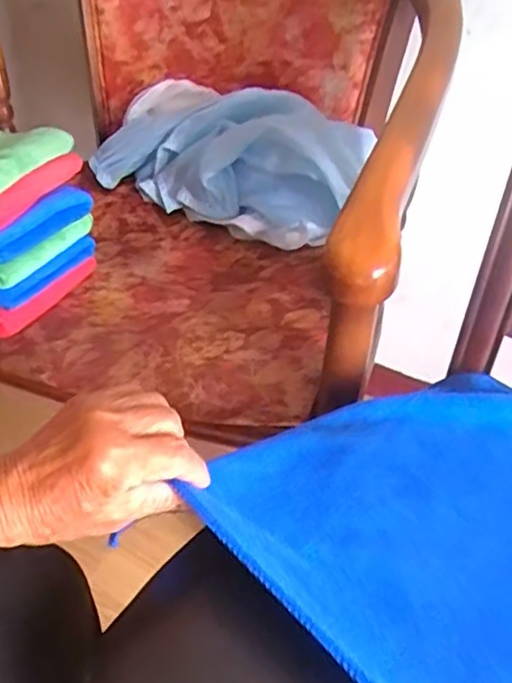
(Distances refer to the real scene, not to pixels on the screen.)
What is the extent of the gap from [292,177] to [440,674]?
1.923ft

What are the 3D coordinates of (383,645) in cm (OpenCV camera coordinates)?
(7.1, 16.8, 36.5)

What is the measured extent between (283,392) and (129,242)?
38.9 cm

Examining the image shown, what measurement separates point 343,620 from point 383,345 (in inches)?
32.80

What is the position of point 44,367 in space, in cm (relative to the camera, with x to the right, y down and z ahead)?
(-22.2, 2.7, 69.1)

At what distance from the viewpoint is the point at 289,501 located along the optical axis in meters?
0.45

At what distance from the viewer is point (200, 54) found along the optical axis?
0.94 m

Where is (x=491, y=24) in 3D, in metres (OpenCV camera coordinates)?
(0.301, -0.406, 0.875)

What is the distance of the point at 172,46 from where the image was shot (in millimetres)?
942

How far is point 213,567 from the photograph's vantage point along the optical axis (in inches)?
16.59

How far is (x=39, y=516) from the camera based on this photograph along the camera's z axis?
359 mm

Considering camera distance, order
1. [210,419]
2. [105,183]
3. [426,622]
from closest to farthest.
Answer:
[426,622]
[210,419]
[105,183]

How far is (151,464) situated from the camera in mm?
360

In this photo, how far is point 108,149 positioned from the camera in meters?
0.95

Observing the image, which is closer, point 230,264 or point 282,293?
point 282,293

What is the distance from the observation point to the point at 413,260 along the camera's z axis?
43.76 inches

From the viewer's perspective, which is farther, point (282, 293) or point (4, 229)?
point (282, 293)

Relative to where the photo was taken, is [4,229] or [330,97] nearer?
[4,229]

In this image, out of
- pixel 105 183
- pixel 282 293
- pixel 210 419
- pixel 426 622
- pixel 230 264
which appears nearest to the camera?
pixel 426 622

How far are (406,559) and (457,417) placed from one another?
14.1 centimetres

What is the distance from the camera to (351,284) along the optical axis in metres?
0.50

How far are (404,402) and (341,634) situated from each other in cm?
22.6

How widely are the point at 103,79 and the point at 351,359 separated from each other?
0.61 metres
